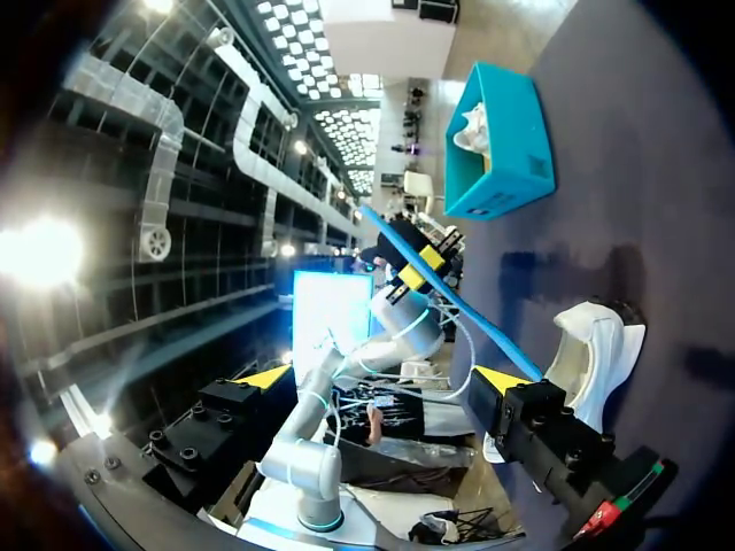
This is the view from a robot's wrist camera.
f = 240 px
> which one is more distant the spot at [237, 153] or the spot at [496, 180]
the spot at [237, 153]
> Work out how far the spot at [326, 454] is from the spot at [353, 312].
4.9 feet
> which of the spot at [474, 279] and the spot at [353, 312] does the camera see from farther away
the spot at [353, 312]
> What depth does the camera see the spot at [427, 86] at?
17.1 feet
